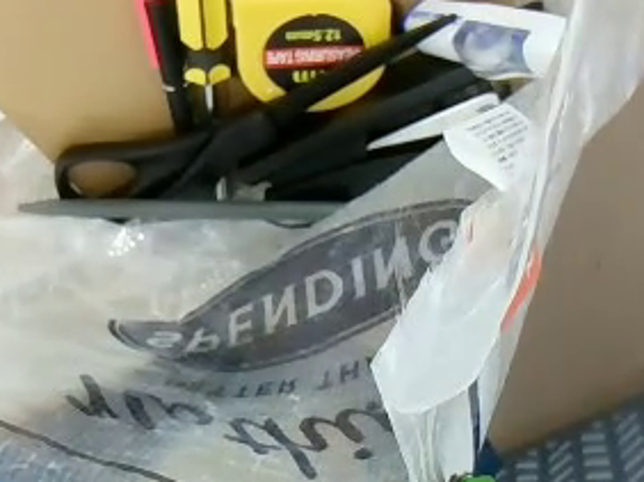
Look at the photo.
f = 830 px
The distance from the camera to the point at (332, 259) comes out to 28.4 centimetres.
The estimated depth of the point at (55, 471) from the camera is 18.8 centimetres.
Comparing how far the point at (318, 113) and the point at (126, 412) are from the camera, the nearer is the point at (126, 412).
Comparing the point at (325, 334) with the point at (633, 282), the object at greater depth is the point at (633, 282).
Relative to the camera, the point at (12, 53) sits at a depth of 29.8 centimetres.
The point at (12, 53) and the point at (318, 113) are 12.2 centimetres apart.
